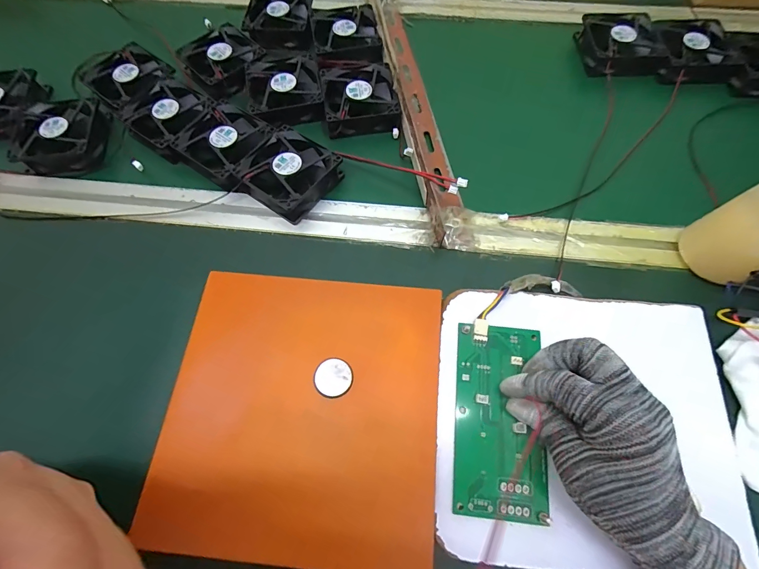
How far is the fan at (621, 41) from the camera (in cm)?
43.0
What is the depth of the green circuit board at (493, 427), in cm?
26.7
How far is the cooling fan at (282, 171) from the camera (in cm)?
36.2
